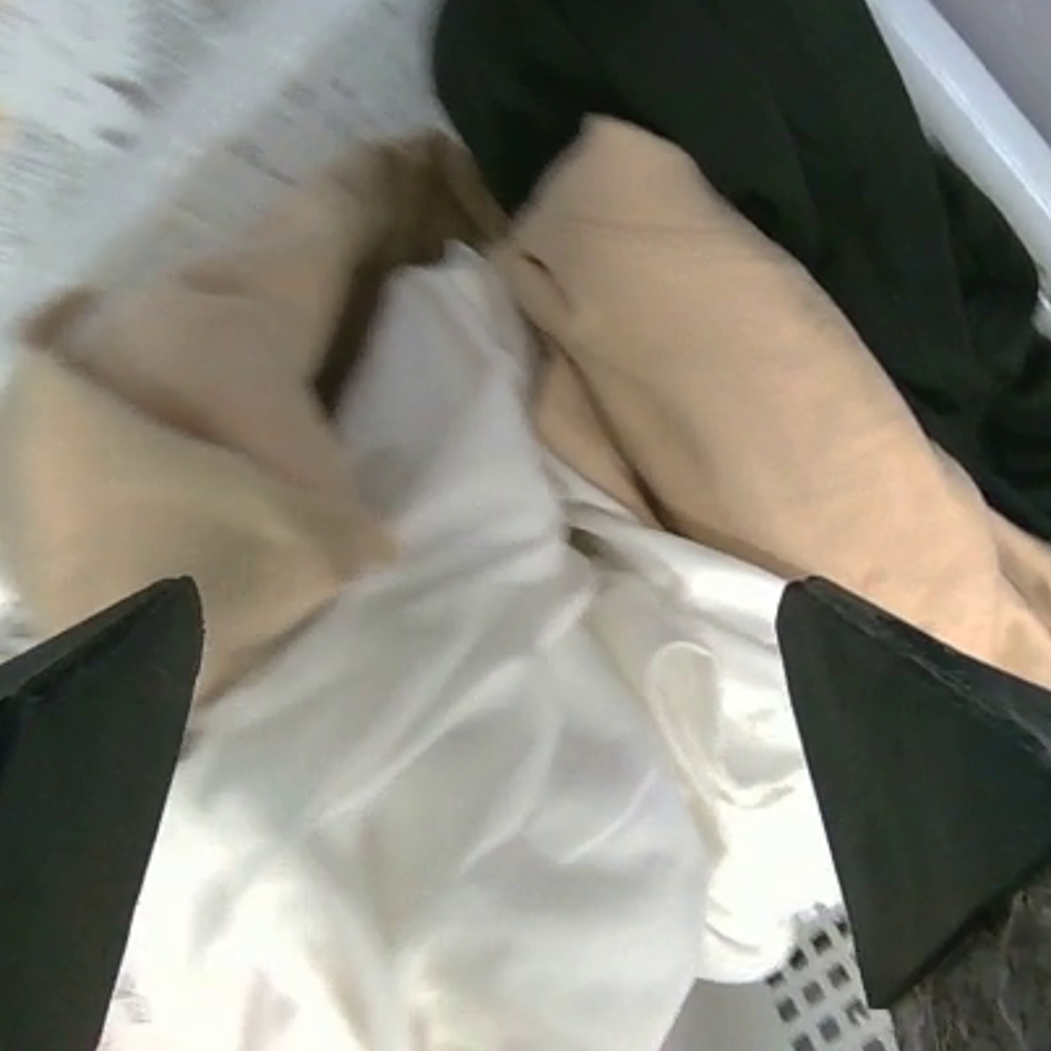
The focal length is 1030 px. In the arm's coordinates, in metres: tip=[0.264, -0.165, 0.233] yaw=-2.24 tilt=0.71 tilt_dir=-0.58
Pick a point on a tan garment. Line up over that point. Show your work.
Tan garment: at (157, 444)
Where the gripper would land: (521, 483)
Error right in the image ~ -0.085 m
Error up in the image ~ 0.006 m
Image right, in the arm's axes = (cos(yaw), sin(yaw)) = (cos(-2.24), sin(-2.24)) = (-0.620, -0.784)
Image up, in the arm's axes = (-sin(yaw), cos(yaw)) = (0.784, -0.620)
Move = error right * image right + error up * image up = -0.085 * (-0.620, -0.784) + 0.006 * (0.784, -0.620) = (0.057, 0.063) m
New position = tip + move = (0.264, -0.165) + (0.057, 0.063) = (0.321, -0.102) m
Length of the move = sqrt(0.057**2 + 0.063**2) = 0.085 m
Lined up already (within 0.02 m)? 0.085 >= 0.02, so no
